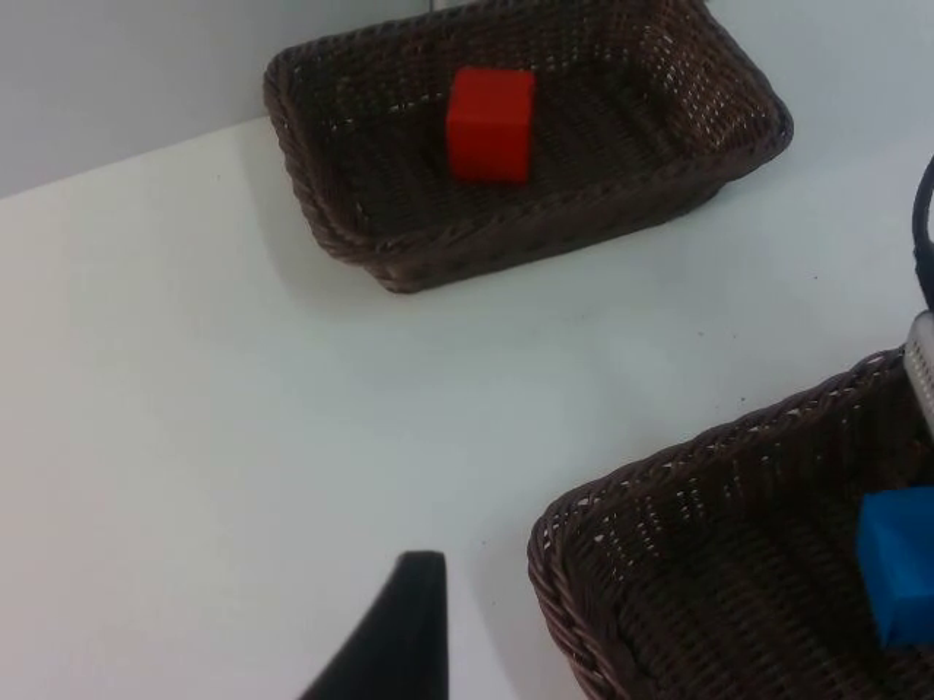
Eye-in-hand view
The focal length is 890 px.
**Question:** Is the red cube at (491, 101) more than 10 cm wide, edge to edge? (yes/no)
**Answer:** no

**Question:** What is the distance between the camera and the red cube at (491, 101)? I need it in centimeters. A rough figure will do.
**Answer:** 55 cm

